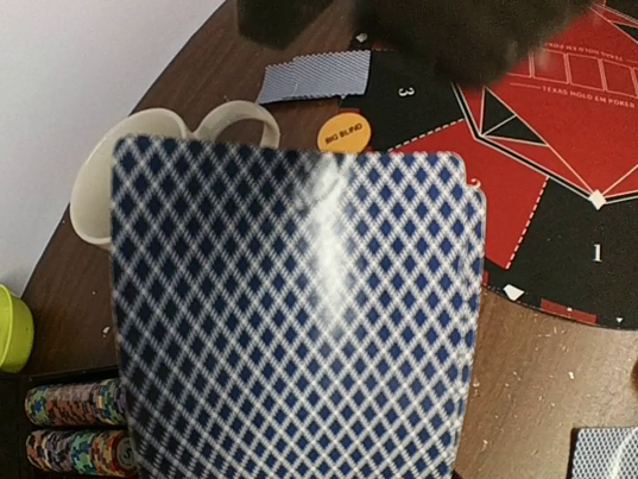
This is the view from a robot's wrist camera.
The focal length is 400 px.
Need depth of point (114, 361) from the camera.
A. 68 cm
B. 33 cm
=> B. 33 cm
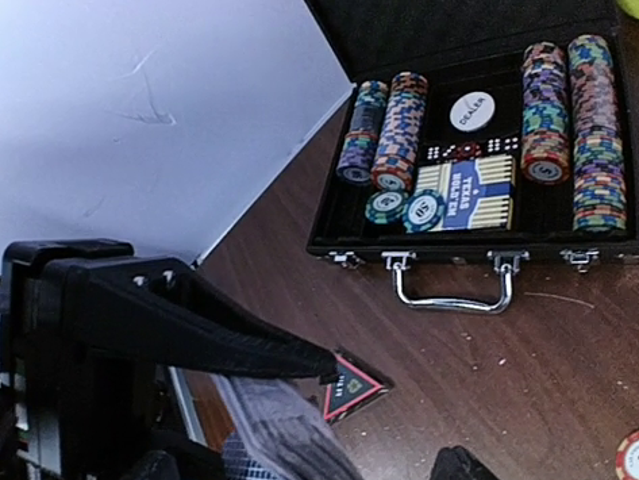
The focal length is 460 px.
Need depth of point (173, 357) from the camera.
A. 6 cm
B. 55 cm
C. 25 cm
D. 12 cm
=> D. 12 cm
